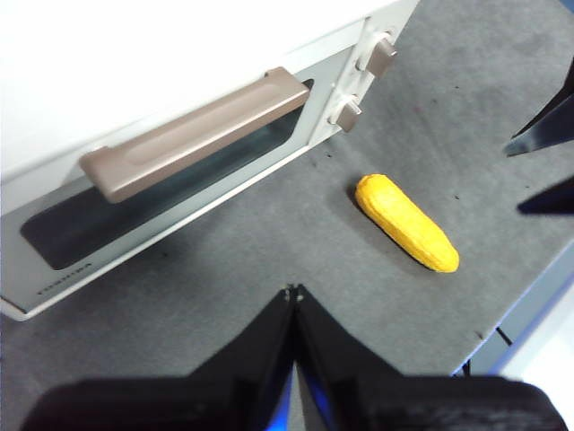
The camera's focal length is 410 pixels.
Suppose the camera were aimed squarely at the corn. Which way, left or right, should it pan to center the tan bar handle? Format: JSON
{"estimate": "left"}
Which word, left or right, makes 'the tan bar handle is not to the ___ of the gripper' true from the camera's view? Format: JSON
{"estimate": "right"}
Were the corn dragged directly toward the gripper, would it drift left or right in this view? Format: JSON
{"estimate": "left"}
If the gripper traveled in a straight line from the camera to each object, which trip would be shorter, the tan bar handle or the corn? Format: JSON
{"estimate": "the tan bar handle"}
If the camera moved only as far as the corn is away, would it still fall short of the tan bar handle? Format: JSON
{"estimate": "no"}
